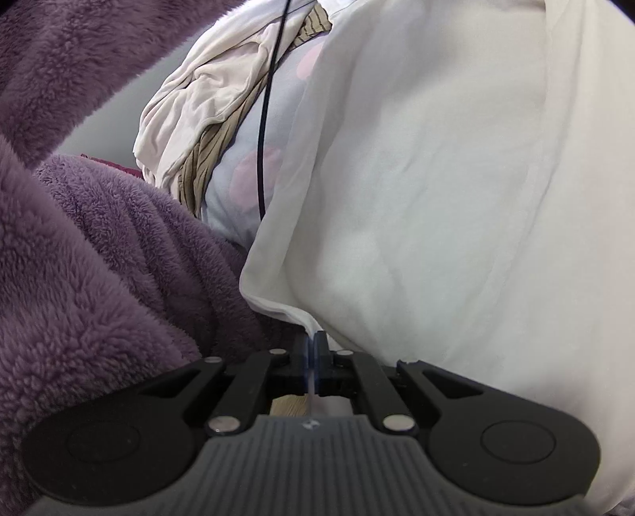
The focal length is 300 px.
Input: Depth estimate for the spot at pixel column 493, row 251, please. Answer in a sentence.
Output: The camera sees the spot at pixel column 493, row 251 at a depth of 13.3cm.
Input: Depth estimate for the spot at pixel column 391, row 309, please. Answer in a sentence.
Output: The camera sees the spot at pixel column 391, row 309 at a depth of 16.6cm.
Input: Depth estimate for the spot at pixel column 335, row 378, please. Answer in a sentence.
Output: The camera sees the spot at pixel column 335, row 378 at a depth of 9.3cm.
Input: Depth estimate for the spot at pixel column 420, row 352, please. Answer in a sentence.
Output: The camera sees the spot at pixel column 420, row 352 at a depth of 15.2cm.
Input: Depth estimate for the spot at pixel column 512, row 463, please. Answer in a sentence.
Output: The camera sees the spot at pixel column 512, row 463 at a depth of 3.8cm.
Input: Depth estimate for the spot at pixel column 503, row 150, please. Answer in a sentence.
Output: The camera sees the spot at pixel column 503, row 150 at a depth of 13.3cm.
